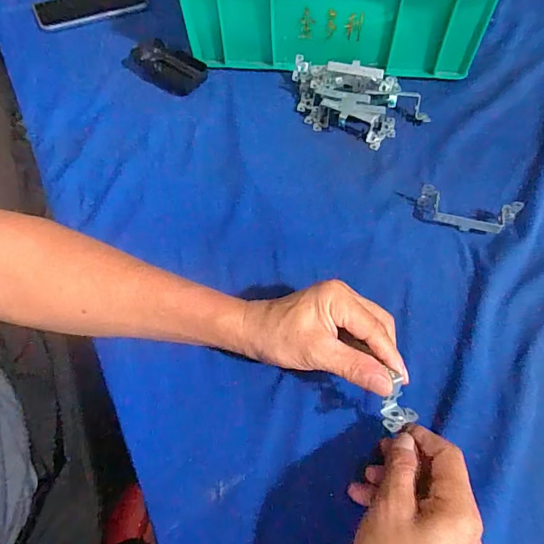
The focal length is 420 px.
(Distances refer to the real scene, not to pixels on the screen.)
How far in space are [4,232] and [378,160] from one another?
0.39m

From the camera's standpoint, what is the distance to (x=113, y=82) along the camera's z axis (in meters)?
0.58

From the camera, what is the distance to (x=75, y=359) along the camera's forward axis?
1.545 ft

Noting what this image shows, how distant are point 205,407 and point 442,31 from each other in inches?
21.17

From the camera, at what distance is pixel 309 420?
1.170 feet

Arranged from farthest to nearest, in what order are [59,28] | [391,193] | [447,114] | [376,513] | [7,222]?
[59,28] > [447,114] > [391,193] > [7,222] > [376,513]

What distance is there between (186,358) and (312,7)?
44.6 cm

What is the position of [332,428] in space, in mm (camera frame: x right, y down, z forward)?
(51, 131, 351)

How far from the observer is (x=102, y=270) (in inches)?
13.62

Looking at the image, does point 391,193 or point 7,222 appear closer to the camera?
point 7,222

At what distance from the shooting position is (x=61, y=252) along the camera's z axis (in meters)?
0.34

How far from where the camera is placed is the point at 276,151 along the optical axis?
51.9cm

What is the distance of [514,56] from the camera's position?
1.932 feet

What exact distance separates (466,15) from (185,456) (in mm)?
588

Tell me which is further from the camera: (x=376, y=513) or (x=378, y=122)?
(x=378, y=122)

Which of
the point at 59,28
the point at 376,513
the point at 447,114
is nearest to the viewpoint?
the point at 376,513

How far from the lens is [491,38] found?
593 millimetres

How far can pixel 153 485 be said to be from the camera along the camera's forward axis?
0.34 m

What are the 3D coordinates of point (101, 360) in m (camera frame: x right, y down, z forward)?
(-0.148, 0.077, 0.382)

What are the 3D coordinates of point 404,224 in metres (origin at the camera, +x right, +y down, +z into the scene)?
(0.149, -0.054, 0.459)

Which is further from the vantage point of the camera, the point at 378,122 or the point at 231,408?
the point at 378,122

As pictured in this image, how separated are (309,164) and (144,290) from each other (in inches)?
10.48

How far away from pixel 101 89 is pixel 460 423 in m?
0.58
